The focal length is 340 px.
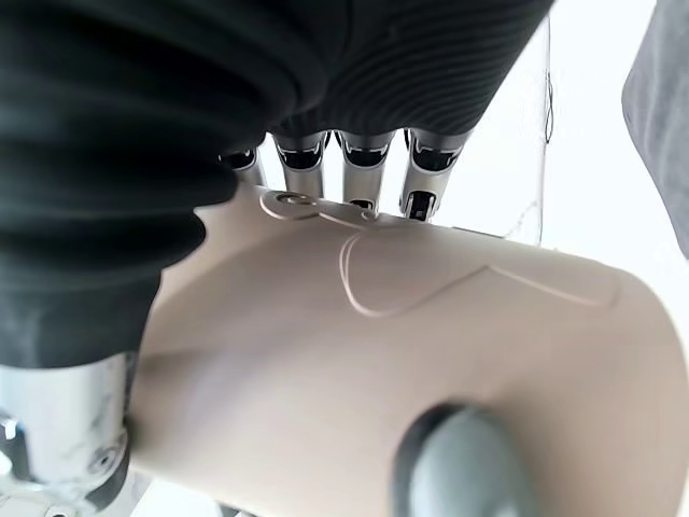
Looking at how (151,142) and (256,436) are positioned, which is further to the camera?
(256,436)

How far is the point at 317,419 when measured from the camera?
84mm

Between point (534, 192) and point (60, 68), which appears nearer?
point (60, 68)

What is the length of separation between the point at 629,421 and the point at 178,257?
111mm

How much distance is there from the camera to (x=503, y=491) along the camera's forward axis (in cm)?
7.2

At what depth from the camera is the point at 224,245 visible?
0.11 metres

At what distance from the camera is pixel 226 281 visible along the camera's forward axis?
102mm

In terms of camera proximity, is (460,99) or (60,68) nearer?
(60,68)

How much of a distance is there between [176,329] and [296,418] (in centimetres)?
4.3

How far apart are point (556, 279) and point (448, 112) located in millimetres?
57

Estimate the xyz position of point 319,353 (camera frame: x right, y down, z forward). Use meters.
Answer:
(-0.002, 0.020, 0.089)

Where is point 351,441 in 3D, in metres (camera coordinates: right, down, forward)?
(0.006, 0.039, 0.081)

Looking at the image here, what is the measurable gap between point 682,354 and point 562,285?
0.128ft

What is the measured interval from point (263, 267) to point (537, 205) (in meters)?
0.74

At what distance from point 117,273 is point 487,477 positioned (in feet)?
0.27

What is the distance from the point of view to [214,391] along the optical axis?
9.0 cm

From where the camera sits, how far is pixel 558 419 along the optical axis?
80mm

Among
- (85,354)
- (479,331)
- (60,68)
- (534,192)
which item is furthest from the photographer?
(534,192)

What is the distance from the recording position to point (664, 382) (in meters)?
0.09

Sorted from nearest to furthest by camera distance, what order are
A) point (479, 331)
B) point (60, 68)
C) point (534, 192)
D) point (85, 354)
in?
point (60, 68) → point (85, 354) → point (479, 331) → point (534, 192)

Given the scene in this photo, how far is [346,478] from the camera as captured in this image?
8.0cm

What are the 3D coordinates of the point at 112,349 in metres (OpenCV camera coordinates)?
(-0.044, 0.015, 0.070)

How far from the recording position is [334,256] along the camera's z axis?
10.5cm
